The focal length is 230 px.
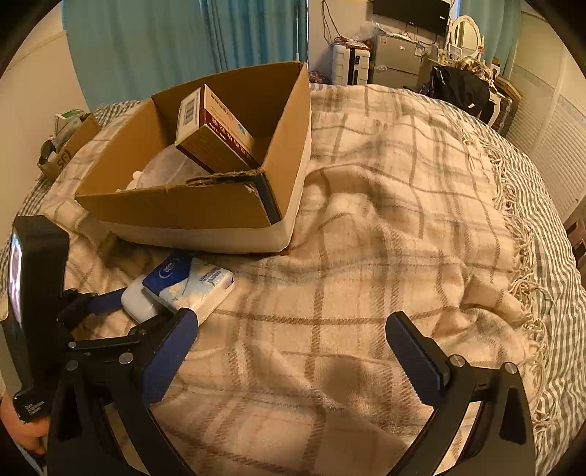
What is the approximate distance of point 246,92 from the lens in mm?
224

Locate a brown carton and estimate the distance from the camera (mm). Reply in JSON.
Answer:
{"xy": [216, 128], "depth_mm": 144}

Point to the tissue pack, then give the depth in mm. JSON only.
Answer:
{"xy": [193, 289], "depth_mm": 158}

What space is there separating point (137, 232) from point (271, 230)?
13.6 centimetres

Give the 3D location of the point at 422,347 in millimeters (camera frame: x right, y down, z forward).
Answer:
(51, 40, 71)

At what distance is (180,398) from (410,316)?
17.4 cm

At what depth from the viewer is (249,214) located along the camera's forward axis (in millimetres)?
138

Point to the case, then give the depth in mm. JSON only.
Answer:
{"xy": [135, 304], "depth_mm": 173}

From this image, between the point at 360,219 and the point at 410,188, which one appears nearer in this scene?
the point at 360,219

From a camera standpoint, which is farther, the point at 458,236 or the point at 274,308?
the point at 458,236

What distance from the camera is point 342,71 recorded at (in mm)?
1357

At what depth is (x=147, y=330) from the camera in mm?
146

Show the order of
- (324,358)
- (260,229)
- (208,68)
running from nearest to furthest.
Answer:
(324,358), (260,229), (208,68)

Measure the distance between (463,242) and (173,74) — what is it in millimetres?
1850

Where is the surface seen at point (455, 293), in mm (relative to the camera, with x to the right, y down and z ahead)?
(136, 40, 150)

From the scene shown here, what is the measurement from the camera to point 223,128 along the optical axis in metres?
0.156

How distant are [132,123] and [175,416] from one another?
1.029ft

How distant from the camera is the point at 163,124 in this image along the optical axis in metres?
0.258

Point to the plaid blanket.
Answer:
(385, 219)

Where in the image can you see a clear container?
(164, 168)

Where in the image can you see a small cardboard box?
[67, 143]

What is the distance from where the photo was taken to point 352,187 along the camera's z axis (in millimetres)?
213

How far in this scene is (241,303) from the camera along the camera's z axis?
0.165 metres
